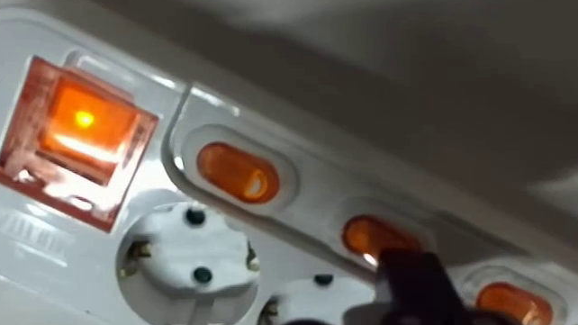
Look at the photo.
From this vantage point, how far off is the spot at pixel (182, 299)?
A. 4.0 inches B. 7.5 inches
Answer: B.
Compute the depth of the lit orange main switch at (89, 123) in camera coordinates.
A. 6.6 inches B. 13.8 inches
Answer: A.
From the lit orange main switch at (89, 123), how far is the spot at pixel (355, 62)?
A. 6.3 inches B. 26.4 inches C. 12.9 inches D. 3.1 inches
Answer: D.
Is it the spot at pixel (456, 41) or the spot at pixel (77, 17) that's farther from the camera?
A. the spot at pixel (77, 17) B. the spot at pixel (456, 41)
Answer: B.
